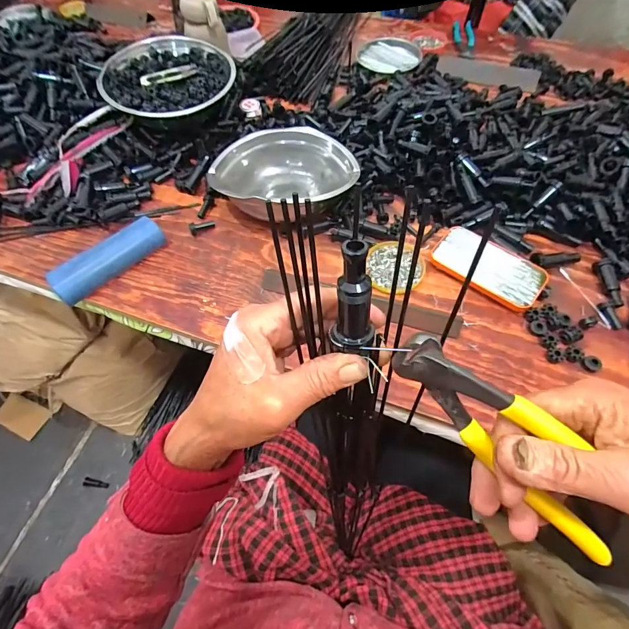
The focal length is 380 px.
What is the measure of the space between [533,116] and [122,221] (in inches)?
28.97

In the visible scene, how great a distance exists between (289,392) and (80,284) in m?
0.446

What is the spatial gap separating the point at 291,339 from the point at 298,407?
0.043m

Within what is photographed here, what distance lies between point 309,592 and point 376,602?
0.088m

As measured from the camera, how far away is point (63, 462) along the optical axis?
3.764 ft

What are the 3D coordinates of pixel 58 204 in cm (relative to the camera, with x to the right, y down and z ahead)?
(-41.6, -17.9, 61.2)

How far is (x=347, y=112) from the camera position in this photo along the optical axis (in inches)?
27.45

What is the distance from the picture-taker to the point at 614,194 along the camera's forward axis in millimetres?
567

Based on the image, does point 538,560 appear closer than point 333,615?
No

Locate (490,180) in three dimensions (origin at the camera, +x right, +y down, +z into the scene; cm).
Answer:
(26.5, -20.2, 57.5)

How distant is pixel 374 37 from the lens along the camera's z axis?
2.872ft

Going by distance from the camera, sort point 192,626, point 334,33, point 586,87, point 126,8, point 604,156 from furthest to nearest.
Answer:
point 126,8, point 334,33, point 586,87, point 604,156, point 192,626

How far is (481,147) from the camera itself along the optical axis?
613 mm

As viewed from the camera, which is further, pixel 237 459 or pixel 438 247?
pixel 438 247

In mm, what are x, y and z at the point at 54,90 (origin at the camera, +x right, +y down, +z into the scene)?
(-472, -407, 686)

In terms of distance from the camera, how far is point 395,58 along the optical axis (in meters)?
0.816

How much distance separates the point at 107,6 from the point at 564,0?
1188 mm

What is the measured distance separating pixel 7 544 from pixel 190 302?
1084 millimetres

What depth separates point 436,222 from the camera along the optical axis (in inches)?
22.83

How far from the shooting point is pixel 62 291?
1.676 ft

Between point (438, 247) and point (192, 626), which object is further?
point (438, 247)

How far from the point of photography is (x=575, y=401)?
20.0 cm

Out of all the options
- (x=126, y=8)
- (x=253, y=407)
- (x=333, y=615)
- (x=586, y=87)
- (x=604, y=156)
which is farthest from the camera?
(x=126, y=8)
